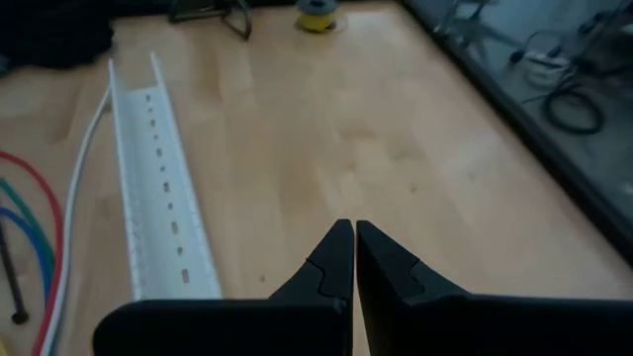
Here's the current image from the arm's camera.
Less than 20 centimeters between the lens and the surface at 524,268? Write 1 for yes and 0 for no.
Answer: 0
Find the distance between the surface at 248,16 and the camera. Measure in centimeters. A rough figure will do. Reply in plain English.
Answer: The camera's distance to the surface at 248,16 comes out to 53 centimeters.
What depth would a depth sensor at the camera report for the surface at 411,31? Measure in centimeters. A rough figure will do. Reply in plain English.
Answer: The surface at 411,31 sits 56 centimeters from the camera.
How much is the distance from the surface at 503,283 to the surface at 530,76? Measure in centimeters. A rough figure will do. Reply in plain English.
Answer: Measured point to point, the surface at 503,283 and the surface at 530,76 are 214 centimeters apart.
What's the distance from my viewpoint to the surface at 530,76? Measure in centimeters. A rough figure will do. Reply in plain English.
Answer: The distance from the camera to the surface at 530,76 is 195 centimeters.
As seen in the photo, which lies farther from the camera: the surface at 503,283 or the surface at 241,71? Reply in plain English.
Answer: Comparing the surface at 503,283 with the surface at 241,71, the object at greater depth is the surface at 241,71.
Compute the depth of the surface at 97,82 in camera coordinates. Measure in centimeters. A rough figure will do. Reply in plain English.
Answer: The camera sees the surface at 97,82 at a depth of 41 centimeters.
